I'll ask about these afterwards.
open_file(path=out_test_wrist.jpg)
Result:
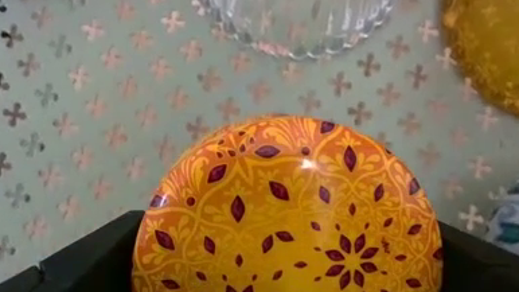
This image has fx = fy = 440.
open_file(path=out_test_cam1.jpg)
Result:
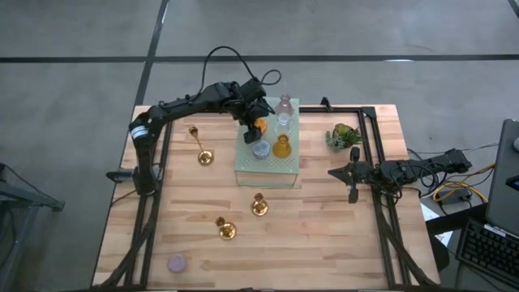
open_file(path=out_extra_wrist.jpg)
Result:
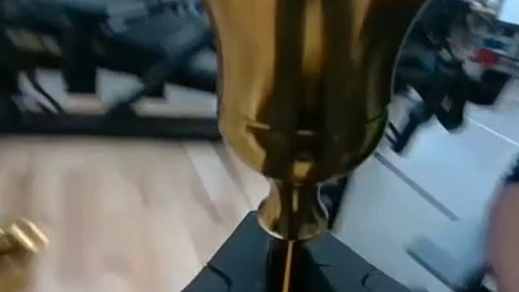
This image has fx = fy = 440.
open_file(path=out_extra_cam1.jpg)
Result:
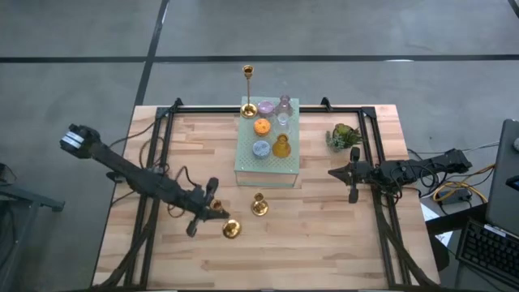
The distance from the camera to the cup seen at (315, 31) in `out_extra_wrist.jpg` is 2.5 inches.
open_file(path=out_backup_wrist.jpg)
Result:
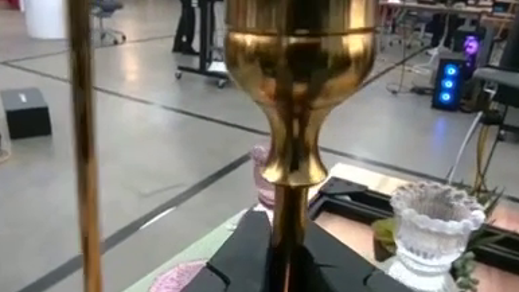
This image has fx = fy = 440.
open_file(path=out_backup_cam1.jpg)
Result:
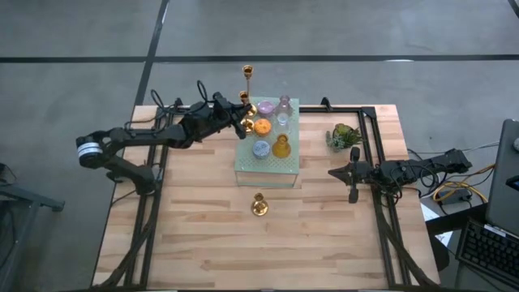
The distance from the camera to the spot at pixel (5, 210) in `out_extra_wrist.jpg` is 17.0 inches.
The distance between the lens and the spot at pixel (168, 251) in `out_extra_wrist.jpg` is 17.3 inches.
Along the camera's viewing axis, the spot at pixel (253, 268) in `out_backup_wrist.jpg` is 2.9 inches out.
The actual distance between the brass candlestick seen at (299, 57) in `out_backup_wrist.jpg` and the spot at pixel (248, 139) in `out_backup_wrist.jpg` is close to 131.3 inches.
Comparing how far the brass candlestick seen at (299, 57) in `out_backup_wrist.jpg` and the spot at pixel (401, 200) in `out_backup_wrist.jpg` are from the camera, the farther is the spot at pixel (401, 200) in `out_backup_wrist.jpg`.
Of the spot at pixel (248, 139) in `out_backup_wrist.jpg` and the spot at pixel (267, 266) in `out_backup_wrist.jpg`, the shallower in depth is the spot at pixel (267, 266) in `out_backup_wrist.jpg`.
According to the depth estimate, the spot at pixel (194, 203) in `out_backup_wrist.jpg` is 97.6 inches from the camera.
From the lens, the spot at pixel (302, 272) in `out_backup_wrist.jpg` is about 3.3 inches away.
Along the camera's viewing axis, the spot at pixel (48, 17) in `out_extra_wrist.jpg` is 17.8 inches out.
